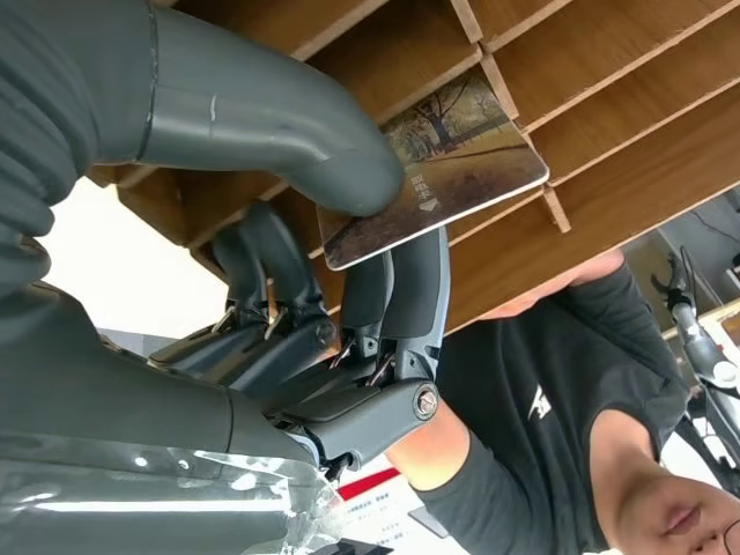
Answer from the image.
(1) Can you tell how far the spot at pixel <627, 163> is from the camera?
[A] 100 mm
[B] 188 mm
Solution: [B]
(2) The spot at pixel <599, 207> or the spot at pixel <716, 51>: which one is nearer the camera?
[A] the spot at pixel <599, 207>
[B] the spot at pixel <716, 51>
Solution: [B]
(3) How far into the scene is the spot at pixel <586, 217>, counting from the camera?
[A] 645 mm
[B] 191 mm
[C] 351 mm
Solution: [B]
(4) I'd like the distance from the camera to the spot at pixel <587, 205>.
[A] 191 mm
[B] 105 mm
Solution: [A]
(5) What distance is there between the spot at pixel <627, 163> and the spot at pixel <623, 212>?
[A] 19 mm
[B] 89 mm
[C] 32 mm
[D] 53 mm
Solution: [A]
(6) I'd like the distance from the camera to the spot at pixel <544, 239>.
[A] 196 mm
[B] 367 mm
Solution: [A]
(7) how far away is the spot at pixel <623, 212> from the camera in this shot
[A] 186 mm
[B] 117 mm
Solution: [A]
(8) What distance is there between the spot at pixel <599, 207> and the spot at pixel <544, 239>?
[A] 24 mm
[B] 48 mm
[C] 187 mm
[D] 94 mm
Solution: [A]
